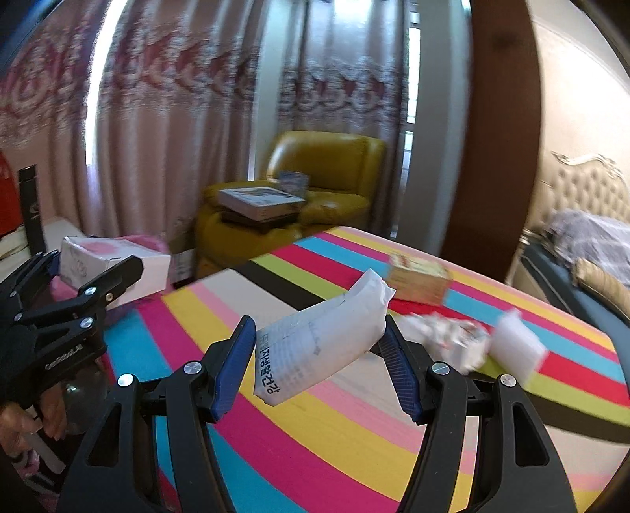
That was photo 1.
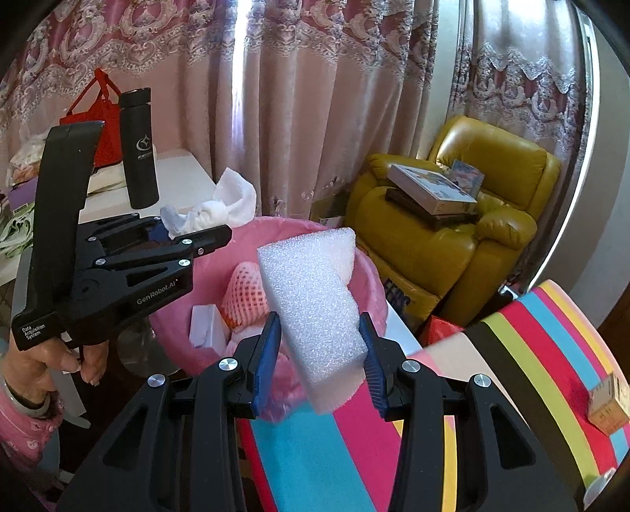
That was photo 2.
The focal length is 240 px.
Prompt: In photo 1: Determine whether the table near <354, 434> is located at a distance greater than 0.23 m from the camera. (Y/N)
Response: N.

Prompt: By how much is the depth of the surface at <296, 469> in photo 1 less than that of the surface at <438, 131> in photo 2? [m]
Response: 1.257 m.

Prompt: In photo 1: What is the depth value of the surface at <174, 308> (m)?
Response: 0.285 m.

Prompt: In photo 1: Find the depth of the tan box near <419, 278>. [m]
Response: 0.324 m.

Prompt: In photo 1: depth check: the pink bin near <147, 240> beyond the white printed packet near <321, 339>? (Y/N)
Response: Y.

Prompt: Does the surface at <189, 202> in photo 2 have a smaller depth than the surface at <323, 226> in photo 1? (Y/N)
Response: Y.

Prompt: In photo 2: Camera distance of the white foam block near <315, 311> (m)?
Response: 0.107 m.

